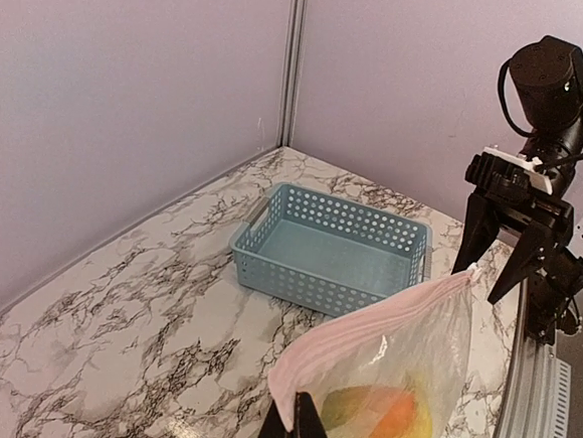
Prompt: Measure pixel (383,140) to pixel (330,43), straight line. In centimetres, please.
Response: About 28.4 centimetres, straight-line.

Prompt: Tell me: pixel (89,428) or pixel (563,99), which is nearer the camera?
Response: Pixel (563,99) is nearer.

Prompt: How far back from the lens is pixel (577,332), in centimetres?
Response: Pixel (577,332) sits about 48.4 centimetres away.

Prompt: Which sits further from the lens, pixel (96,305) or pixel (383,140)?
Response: Pixel (383,140).

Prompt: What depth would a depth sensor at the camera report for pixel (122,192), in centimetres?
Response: Around 58.9 centimetres.

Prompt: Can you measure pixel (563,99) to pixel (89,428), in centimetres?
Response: Estimated: 59.0 centimetres.

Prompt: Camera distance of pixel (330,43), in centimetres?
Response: The depth is 78.7 centimetres.

